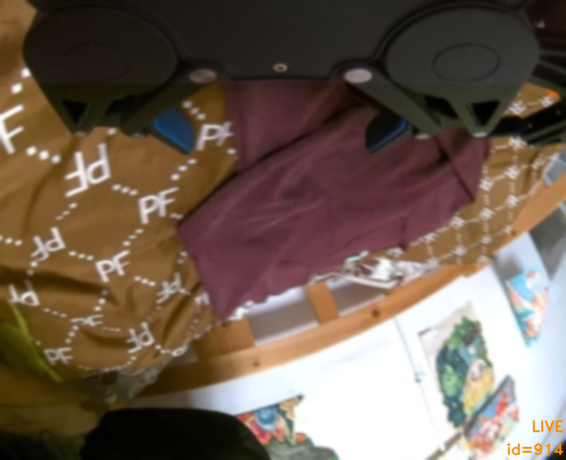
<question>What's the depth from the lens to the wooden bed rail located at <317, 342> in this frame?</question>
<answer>504 mm.</answer>
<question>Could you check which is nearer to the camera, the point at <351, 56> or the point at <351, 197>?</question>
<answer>The point at <351, 56>.</answer>
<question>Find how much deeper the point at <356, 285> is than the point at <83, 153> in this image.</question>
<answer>480 mm.</answer>
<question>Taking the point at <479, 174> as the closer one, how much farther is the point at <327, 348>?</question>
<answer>197 mm.</answer>
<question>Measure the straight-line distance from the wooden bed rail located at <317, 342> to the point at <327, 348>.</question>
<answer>80 mm.</answer>
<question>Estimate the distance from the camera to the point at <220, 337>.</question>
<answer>481 mm.</answer>
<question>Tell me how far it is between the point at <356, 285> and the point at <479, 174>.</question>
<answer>379 mm.</answer>
